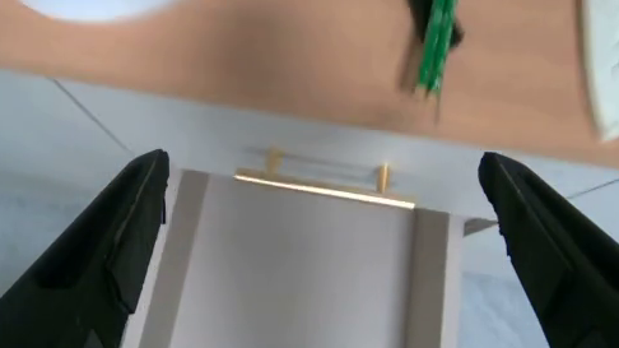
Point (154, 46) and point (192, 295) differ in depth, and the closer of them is point (154, 46).
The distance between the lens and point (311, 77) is 257 millimeters.
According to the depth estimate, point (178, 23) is 258 millimeters from the camera.
